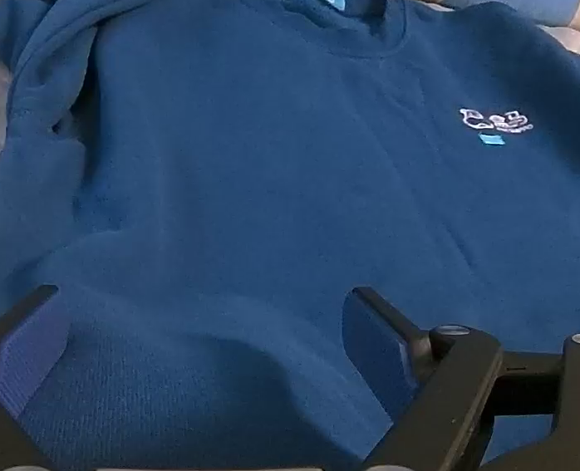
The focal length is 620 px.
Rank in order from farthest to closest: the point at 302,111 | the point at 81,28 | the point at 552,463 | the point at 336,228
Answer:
the point at 302,111
the point at 81,28
the point at 336,228
the point at 552,463

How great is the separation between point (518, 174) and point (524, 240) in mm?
73

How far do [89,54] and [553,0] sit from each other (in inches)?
21.15

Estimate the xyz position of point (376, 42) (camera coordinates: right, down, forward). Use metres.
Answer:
(0.073, -0.156, 0.487)

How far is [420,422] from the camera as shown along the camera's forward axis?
0.254 ft

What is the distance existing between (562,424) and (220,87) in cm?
32.1

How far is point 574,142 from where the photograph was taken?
43.1cm

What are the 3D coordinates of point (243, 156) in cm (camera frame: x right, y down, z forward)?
(-2.4, -4.0, 31.1)

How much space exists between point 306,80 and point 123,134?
0.163m

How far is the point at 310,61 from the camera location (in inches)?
16.88

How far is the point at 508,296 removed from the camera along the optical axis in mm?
300

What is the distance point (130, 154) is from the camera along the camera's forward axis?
0.877 ft

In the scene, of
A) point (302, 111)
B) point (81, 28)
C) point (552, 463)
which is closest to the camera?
point (552, 463)

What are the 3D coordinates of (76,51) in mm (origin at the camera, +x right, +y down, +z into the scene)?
(-119, -103, 321)

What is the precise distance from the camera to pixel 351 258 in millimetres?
278

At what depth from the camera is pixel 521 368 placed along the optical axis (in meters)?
0.096

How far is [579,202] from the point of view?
0.393m

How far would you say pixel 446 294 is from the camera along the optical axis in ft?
0.932

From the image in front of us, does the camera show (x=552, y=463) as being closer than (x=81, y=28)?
Yes

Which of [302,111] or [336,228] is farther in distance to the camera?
[302,111]

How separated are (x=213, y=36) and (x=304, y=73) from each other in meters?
0.071

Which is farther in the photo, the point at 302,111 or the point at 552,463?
the point at 302,111

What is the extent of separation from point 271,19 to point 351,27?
0.236ft
